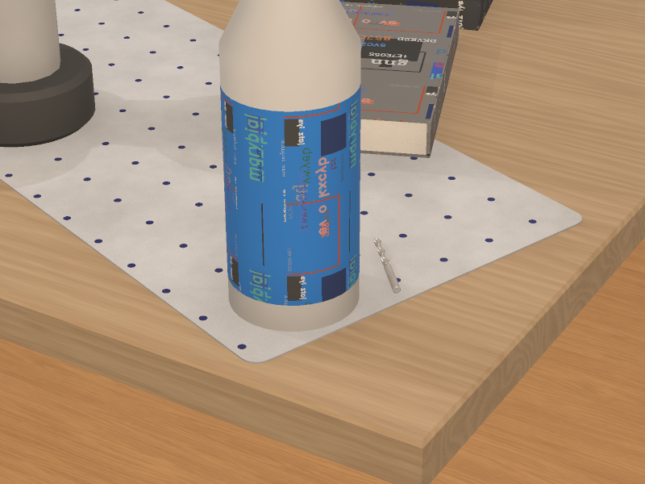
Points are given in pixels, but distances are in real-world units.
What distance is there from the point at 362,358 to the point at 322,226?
0.066 m

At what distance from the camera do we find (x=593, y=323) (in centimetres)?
234.1

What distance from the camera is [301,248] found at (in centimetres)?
76.4

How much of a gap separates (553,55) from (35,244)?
1.309 feet

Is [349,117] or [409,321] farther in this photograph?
[409,321]

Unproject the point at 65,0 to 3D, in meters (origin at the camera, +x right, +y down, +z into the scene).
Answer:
(-0.187, -0.176, 1.170)

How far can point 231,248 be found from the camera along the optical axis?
784 millimetres

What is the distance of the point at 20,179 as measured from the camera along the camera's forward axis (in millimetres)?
927

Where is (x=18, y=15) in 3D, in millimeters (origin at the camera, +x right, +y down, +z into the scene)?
(-178, -132, 939)

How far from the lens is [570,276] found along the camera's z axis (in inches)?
32.79

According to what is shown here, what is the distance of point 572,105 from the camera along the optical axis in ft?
3.324

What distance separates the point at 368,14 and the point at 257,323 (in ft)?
1.167

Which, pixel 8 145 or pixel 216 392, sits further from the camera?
pixel 8 145

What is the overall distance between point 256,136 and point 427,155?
0.229m

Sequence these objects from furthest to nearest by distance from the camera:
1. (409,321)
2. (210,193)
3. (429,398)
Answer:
(210,193) > (409,321) > (429,398)

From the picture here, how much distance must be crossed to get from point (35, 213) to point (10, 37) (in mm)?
118

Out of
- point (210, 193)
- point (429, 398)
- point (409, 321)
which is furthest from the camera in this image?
point (210, 193)

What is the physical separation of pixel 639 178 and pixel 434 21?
8.32 inches

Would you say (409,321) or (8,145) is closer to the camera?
(409,321)

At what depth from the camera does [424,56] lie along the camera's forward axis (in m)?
1.021

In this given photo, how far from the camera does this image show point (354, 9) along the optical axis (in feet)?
3.577

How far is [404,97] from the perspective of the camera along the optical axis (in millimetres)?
967

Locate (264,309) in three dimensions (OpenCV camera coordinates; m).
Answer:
(-0.028, 0.033, 0.784)
